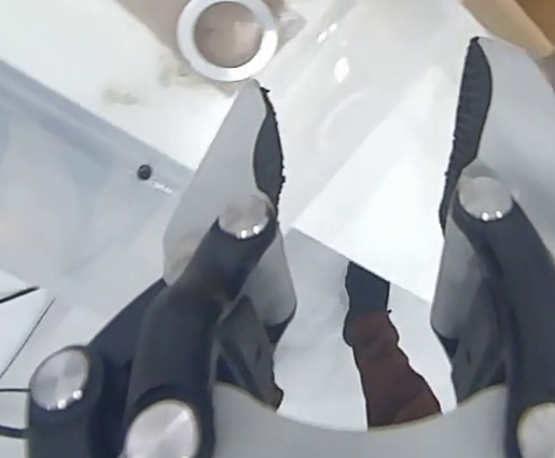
[request] Is the spot at (433,246) further away from the camera than the spot at (106,61)? Format: JSON
[reply] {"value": true}
[request] Checking: how far is the spot at (23,68) from my camera right now, in cm? Format: JSON
[reply] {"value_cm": 27.3}
[request] Measure the spot at (38,199) to the spot at (433,246), straight line. [cm] Format: JSON
[reply] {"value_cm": 24.6}
[request] Determine whether the spot at (513,259) is positioned farther from the camera than the spot at (38,199). Format: JSON
[reply] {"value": false}
[request] Given 210 centimeters, is the spot at (406,304) nearer the camera than that? Format: JSON
[reply] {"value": true}
[request] Looking at this photo, what's the depth of the spot at (101,154), in cm? Format: JSON
[reply] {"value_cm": 30.0}
